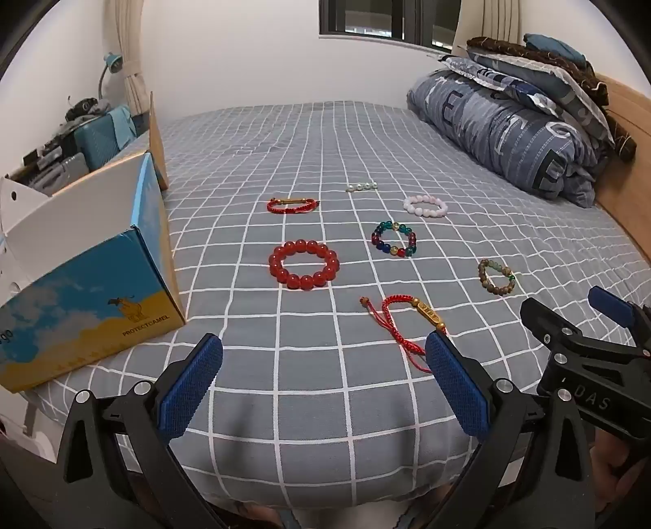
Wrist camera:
is the camera less than 62 centimetres away from the surface at (188, 214) -> Yes
Work out how far the surface at (436, 72) is from the camera's viewpoint. Round it. Don't use digits. -> Eighty-four centimetres
between the surface at (422, 351) and the surface at (504, 188) which is further from camera -> The surface at (504, 188)
